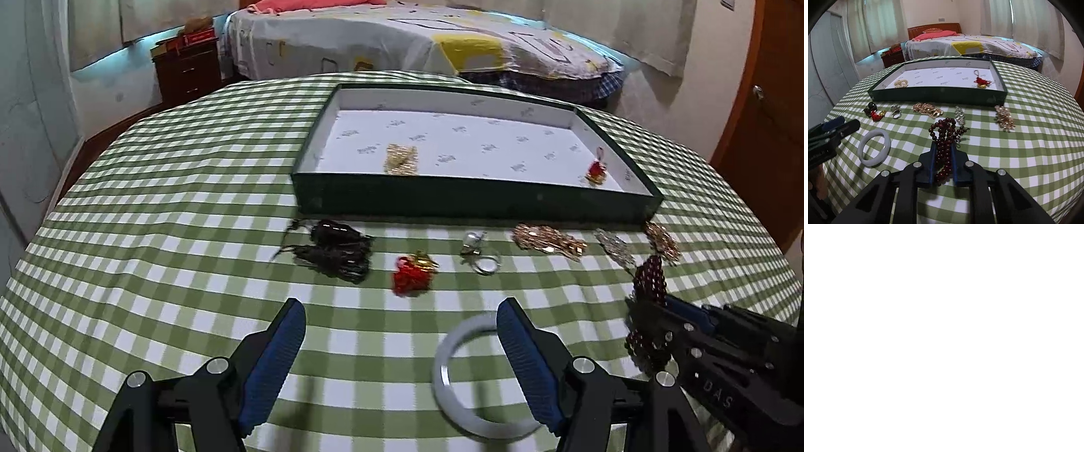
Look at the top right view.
Which object has the greater depth, the checked tablecloth near (1023, 155) or the green tray near (938, 96)? Format: JSON -> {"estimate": "green tray"}
depth from camera for the red knot charm near (981, 82)
Use m. Format: JSON -> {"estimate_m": 0.217}
Find the distance between the spot at pixel (1009, 55) and the camera. Use m. Format: JSON -> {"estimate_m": 0.629}
Compute the norm of the vector from the spot at pixel (904, 144) to the spot at pixel (876, 127). Use m. Format: JSON -> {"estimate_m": 0.084}
Less than 0.059 metres between the lens and the spot at pixel (904, 144)? Format: JSON -> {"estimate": false}
